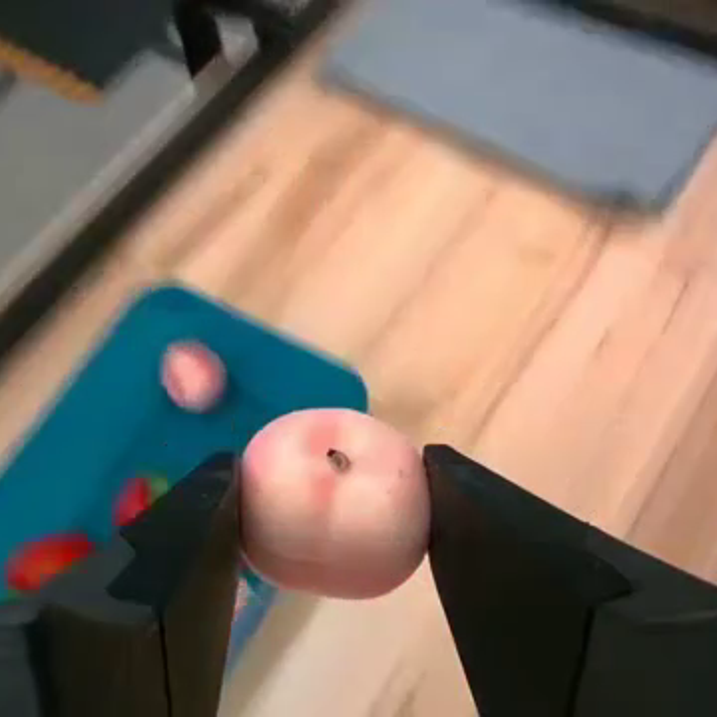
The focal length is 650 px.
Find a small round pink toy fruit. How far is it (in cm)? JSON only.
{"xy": [335, 504], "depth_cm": 9.7}
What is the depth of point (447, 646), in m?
0.28
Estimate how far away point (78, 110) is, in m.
1.69
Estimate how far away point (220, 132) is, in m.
0.43
